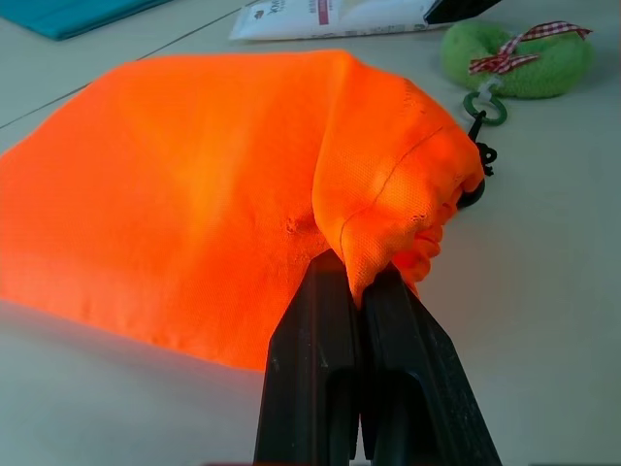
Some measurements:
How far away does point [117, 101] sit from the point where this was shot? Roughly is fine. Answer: 15 cm
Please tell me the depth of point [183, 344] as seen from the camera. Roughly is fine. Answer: 11 cm
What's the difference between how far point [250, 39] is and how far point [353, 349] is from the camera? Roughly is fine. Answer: 21 cm
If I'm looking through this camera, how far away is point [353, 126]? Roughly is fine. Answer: 10 cm
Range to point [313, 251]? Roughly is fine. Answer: 10 cm
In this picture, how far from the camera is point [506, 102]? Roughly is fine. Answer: 21 cm
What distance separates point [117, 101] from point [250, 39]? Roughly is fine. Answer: 16 cm
